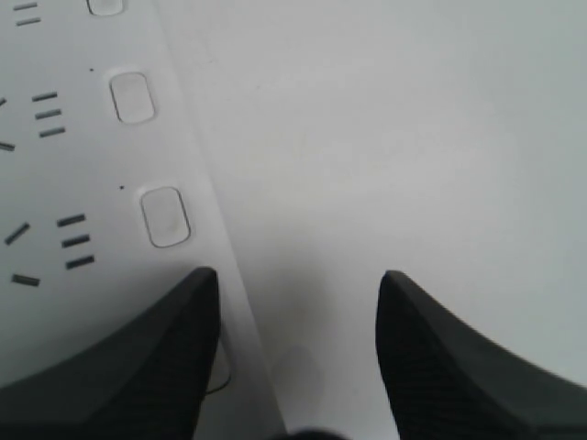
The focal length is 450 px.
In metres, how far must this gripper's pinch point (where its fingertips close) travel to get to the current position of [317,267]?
0.036

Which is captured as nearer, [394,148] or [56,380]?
[56,380]

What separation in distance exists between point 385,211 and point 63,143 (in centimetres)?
10.5

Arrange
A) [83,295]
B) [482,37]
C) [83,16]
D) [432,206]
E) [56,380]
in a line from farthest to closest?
[482,37]
[432,206]
[83,16]
[83,295]
[56,380]

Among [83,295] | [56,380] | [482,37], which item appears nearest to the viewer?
[56,380]

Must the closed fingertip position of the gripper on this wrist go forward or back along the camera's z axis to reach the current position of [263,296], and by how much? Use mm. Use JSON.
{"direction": "forward", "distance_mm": 29}

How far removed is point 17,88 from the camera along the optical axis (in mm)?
131

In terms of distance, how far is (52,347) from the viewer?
0.113 metres

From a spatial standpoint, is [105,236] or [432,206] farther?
[432,206]

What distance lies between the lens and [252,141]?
0.163 m

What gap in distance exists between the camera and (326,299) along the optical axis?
0.151m

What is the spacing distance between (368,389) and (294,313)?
3.3 cm

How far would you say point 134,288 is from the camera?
0.392 feet

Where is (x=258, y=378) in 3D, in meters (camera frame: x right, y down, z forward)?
(-0.009, 0.049, 0.124)

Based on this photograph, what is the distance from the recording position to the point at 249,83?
0.169 m

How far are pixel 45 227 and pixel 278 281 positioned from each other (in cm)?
7.1

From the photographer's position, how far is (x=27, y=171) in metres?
0.124

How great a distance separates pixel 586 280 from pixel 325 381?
10.0 cm

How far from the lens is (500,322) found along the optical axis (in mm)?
155

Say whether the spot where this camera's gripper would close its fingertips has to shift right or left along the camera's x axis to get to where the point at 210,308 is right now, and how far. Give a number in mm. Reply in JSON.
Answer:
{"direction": "left", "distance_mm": 22}

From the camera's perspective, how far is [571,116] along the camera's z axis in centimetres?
18.0

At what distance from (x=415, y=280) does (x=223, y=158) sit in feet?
0.260

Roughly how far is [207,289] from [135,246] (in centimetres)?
2.8

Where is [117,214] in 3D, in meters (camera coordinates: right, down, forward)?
(-0.048, 0.004, 0.124)

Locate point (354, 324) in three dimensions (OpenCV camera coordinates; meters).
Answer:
(0.020, 0.041, 0.150)

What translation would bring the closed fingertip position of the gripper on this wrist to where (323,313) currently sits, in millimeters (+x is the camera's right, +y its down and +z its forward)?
(9, 4, 30)
